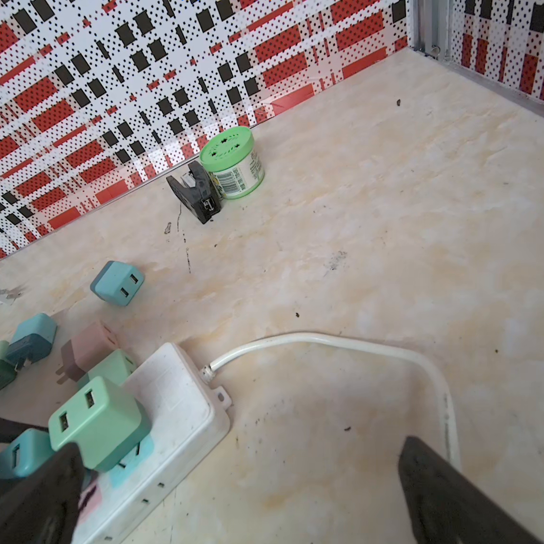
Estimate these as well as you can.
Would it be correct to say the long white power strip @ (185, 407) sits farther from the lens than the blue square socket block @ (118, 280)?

No.

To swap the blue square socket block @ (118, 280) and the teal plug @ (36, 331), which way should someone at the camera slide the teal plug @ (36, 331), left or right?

Right.

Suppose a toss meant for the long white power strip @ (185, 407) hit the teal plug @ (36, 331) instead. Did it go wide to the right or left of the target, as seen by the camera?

Left.

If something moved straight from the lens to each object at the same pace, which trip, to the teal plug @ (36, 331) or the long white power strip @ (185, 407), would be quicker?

The long white power strip.

